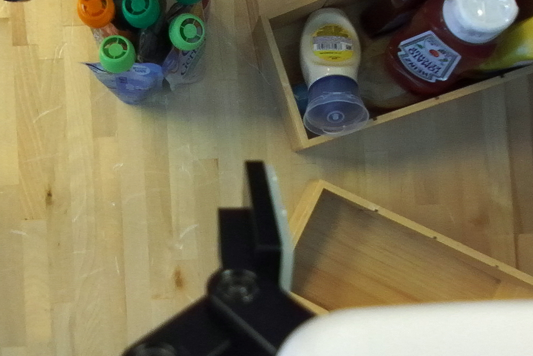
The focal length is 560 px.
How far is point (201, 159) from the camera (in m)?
0.638
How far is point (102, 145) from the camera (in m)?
0.635
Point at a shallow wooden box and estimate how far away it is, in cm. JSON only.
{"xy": [280, 26], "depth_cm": 61.3}
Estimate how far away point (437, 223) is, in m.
0.644
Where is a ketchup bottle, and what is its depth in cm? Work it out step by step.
Location: (443, 44)
Endpoints: (424, 4), (481, 62)
Apparent size = √((481 − 424)² + (62 − 4)²) = 81 px
Actual size ≈ 7.1 cm
Depth = focal length × actual size ÷ apparent size = 560 × 7.1 ÷ 81 = 49.1 cm
